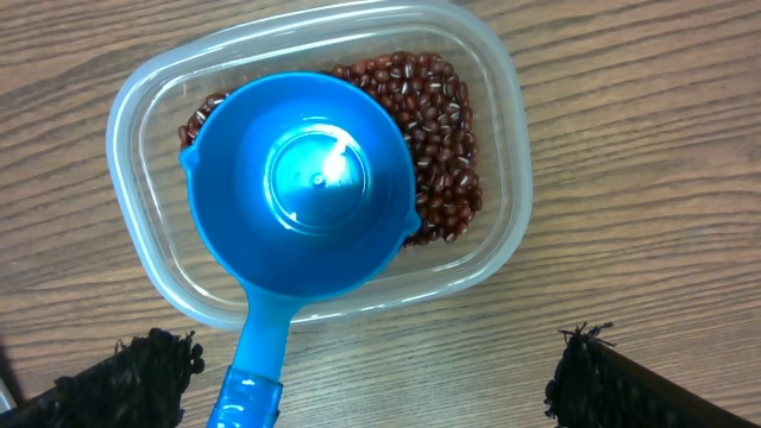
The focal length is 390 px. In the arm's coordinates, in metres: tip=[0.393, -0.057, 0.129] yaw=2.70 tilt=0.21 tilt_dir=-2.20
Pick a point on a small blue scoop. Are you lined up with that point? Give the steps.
Small blue scoop: pixel (297, 164)
Spot straight below the gripper: (371, 269)
Gap right in the picture ~ -0.034 m
Gap up in the picture ~ 0.036 m
Picture right, in the arm's axes = (cos(yaw), sin(yaw)) = (cos(2.70), sin(2.70)) = (-0.904, 0.427)
Picture up, in the arm's axes = (-sin(yaw), cos(yaw)) = (-0.427, -0.904)
Move = gap right * picture right + gap up * picture up = -0.034 * (-0.904, 0.427) + 0.036 * (-0.427, -0.904) = (0.015, -0.047) m
Target = tip + move = (0.393, -0.057) + (0.015, -0.047) = (0.408, -0.104) m
Distance to move = sqrt(0.015**2 + (-0.047)**2) = 0.049 m
Lined up (within 0.02 m)? 0.049 >= 0.02, so no
